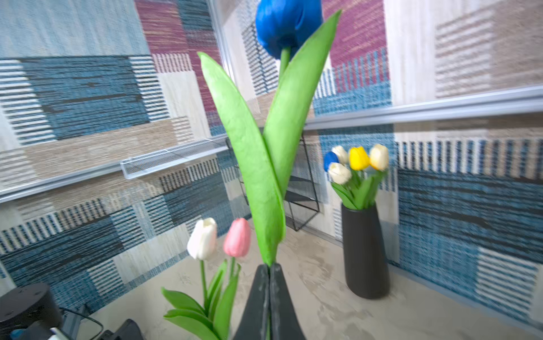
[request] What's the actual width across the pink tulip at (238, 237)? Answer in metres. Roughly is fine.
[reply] It's about 0.03 m across.
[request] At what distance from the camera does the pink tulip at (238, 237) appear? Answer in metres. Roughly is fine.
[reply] Roughly 0.24 m.
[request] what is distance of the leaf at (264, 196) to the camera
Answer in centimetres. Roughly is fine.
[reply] The depth is 9 cm.
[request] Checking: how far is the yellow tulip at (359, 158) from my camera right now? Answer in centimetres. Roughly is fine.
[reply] Depth: 37 cm.
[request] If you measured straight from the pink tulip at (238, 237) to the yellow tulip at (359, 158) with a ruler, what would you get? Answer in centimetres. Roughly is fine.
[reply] My estimate is 27 cm.
